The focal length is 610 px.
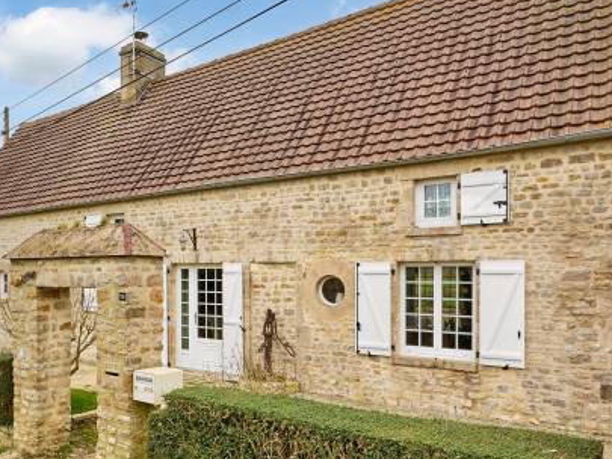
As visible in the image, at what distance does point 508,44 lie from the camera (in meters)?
9.61

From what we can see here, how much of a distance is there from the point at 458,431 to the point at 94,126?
13.6 metres

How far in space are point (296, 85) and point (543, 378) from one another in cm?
683

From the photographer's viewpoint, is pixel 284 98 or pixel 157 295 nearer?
pixel 157 295

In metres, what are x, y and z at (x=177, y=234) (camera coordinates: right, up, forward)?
(-2.51, -0.10, 11.60)

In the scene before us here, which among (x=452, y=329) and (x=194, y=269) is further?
(x=194, y=269)

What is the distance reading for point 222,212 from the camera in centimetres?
1102

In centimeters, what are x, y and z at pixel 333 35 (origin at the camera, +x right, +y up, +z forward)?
(55, 410, 1264)

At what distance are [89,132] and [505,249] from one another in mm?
11764

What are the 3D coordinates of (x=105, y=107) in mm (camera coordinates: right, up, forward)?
(-5795, 3496, 16653)

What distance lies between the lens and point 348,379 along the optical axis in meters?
9.57

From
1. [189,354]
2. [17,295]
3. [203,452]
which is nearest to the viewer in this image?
[203,452]

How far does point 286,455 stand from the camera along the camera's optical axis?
18.3 ft

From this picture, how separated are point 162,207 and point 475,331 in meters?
6.33

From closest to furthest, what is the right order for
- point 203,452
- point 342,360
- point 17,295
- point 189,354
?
point 203,452 < point 17,295 < point 342,360 < point 189,354

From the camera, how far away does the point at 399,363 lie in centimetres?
910

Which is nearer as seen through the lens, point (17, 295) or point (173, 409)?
point (173, 409)

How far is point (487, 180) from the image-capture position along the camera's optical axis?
847 cm

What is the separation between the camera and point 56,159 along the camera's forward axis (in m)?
15.9

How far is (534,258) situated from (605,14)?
12.2 feet

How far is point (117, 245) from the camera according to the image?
683 centimetres

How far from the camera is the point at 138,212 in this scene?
40.4 ft

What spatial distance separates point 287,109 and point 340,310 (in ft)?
13.4
